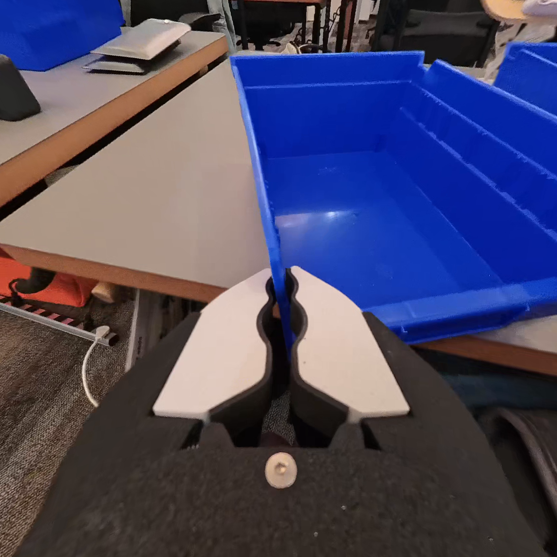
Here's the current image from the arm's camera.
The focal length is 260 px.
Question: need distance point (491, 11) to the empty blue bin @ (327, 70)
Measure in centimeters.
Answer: 30.7 cm.

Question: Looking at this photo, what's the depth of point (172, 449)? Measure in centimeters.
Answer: 5.5 cm.

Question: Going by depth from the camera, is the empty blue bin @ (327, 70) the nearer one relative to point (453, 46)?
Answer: Yes.

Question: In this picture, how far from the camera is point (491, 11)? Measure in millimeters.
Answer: 378 mm.

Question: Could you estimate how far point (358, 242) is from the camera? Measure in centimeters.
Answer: 24.5 cm.

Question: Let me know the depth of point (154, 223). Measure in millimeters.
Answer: 270 mm.

